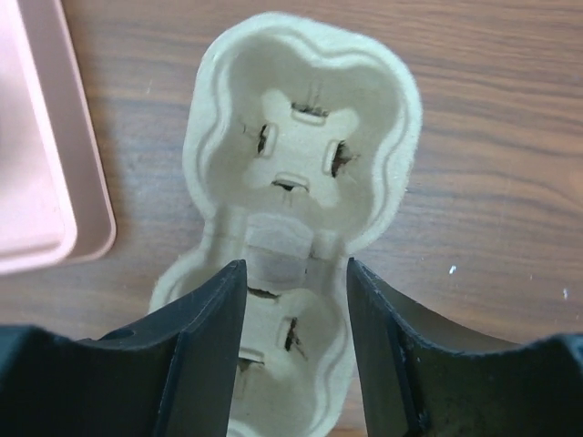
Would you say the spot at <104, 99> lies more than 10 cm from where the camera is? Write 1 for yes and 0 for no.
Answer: 1
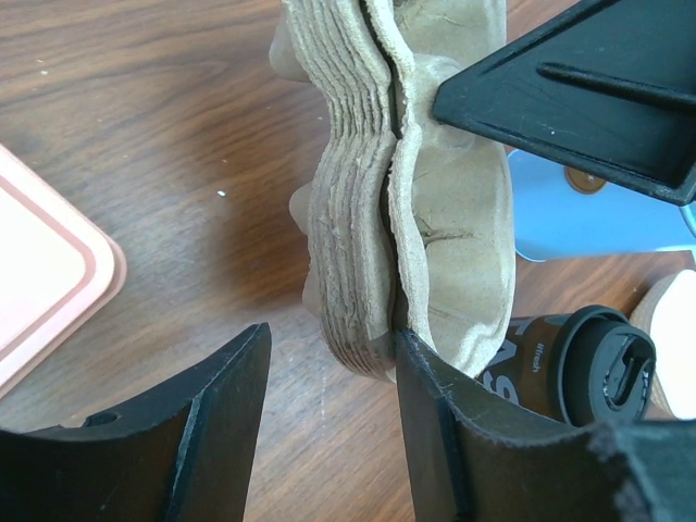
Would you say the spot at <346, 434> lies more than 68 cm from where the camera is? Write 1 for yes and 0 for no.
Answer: 0
